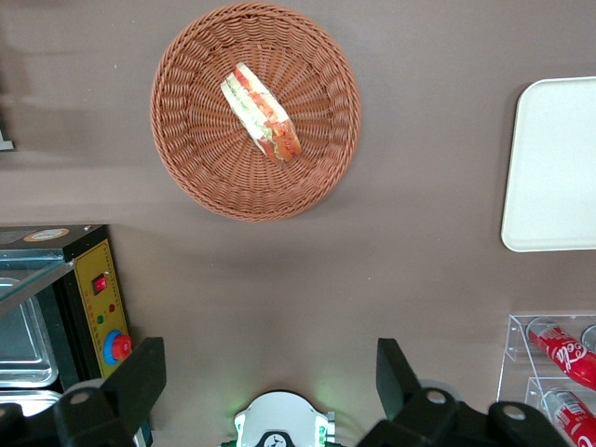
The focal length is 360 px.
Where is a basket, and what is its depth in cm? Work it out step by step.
Position in the image: (190, 159)
Endpoints: (151, 112), (360, 112)
Size in the image = 360 - 151 = 209 px
Real size ≈ 29.2 cm
Distance from the camera = focal length * real size / size in the image = 360 * 29.2 / 209 = 50.3 cm
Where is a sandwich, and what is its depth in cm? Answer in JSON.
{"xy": [261, 114], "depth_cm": 44.0}
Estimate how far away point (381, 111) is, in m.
0.55
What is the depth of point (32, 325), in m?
0.55
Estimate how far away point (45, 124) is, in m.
0.57
